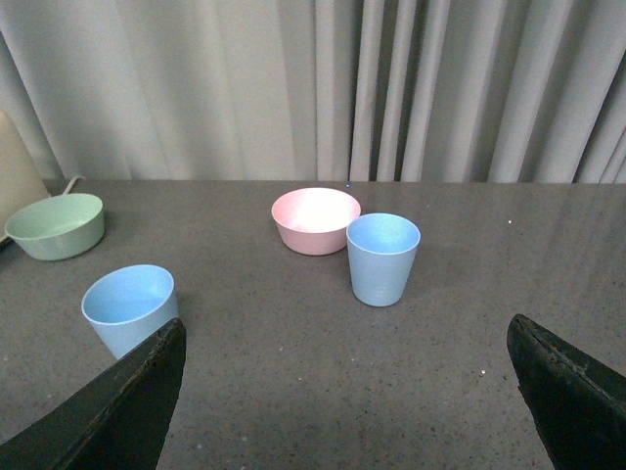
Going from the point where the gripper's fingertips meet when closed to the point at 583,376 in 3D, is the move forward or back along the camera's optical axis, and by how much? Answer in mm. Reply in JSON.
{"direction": "back", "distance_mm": 26}

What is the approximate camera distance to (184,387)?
1.160 ft

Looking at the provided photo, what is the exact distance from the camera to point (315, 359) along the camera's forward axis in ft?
1.24

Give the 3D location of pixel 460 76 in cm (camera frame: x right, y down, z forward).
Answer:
(23.3, -25.8, 61.3)

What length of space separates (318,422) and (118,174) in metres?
0.65

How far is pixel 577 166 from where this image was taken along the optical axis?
676 mm

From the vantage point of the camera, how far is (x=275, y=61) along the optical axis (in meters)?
0.61

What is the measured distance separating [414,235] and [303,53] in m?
0.35

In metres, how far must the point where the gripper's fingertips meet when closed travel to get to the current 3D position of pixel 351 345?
0.31

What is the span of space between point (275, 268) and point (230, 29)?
1.216ft

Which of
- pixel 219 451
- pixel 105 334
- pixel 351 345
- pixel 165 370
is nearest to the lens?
pixel 165 370

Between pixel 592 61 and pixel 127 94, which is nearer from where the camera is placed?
pixel 592 61

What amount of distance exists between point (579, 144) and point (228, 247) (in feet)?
1.94

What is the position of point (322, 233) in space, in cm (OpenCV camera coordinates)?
(1.1, -0.8, 49.0)

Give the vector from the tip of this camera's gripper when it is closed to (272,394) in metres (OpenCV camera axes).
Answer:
(-0.044, 0.115, 0.246)

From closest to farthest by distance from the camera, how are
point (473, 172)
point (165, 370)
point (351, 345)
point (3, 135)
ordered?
point (165, 370)
point (351, 345)
point (3, 135)
point (473, 172)

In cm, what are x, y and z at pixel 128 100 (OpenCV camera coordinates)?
(-31.7, -23.9, 66.3)

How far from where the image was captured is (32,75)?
64.6cm

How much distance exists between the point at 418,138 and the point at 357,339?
0.40m

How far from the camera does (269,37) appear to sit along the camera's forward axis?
586mm

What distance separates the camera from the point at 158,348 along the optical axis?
0.08m

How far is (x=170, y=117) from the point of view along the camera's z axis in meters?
0.67

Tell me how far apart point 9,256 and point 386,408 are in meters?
0.54

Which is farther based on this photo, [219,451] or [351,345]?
[351,345]

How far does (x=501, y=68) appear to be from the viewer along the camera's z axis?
2.011 feet

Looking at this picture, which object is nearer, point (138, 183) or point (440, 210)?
point (440, 210)

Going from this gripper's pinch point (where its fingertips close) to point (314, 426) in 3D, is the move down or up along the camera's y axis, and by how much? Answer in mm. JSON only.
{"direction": "down", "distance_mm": 132}
